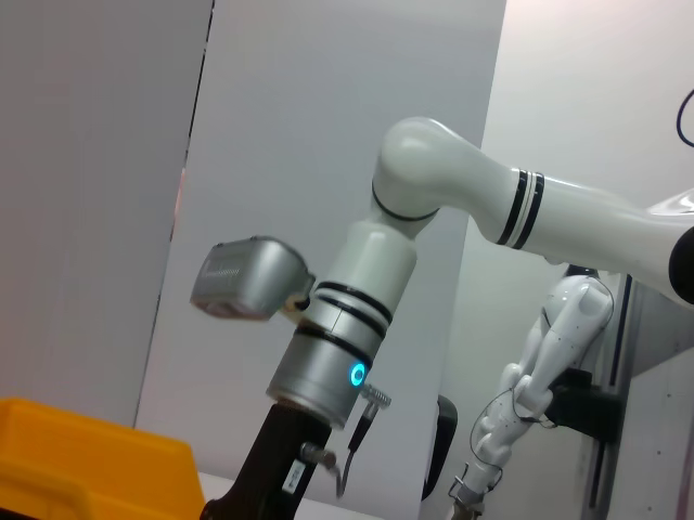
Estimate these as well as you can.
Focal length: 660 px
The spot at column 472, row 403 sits 253.2 centimetres from the camera.
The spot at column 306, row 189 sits 90.8 centimetres from the camera.
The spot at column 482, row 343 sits 254.0 centimetres from the camera.
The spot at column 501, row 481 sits 235.1 centimetres from the camera.
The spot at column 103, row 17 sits 70.2 centimetres from the camera.
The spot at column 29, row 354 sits 66.8 centimetres from the camera.
